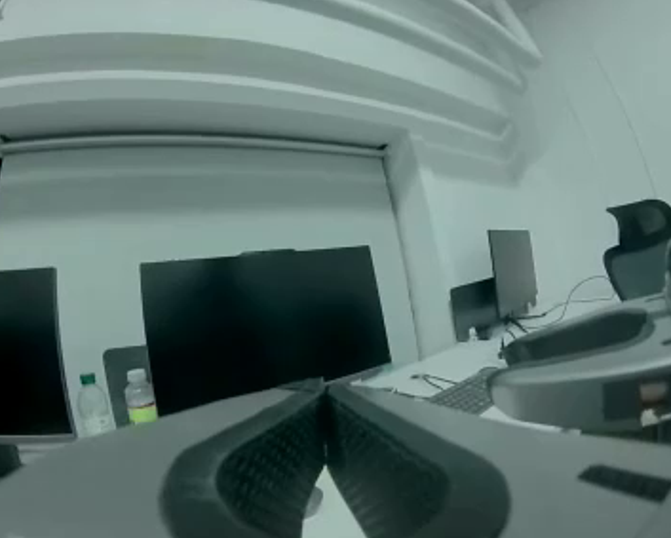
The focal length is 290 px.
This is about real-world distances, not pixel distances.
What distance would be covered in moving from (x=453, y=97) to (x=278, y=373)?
163.1cm

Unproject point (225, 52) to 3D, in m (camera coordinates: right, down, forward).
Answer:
(-0.407, -0.805, 0.857)

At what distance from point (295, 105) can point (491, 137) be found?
1.46 meters

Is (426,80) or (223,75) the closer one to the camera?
(223,75)

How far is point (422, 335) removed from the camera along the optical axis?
1.35 meters

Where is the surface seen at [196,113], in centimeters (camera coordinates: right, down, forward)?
(-50.5, -56.7, 89.3)

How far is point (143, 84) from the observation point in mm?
742

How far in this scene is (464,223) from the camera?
1.42m

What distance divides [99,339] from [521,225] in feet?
7.56

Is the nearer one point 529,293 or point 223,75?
point 223,75

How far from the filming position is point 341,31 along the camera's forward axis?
1.06 m

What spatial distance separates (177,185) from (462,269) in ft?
4.32

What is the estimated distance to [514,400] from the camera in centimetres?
11.8

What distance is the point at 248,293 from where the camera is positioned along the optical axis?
1.887ft

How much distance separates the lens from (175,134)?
0.95 metres

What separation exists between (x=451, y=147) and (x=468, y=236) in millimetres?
519

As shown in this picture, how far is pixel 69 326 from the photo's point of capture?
0.73 meters

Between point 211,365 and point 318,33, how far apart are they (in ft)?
4.27

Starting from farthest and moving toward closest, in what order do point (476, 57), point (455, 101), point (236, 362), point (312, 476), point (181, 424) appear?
point (455, 101) → point (476, 57) → point (236, 362) → point (312, 476) → point (181, 424)

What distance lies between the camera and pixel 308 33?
0.98 m

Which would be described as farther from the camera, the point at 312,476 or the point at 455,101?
the point at 455,101

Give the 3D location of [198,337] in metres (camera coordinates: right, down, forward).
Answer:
(-0.263, 0.135, 0.515)

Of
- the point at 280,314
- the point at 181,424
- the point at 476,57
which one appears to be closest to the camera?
the point at 181,424
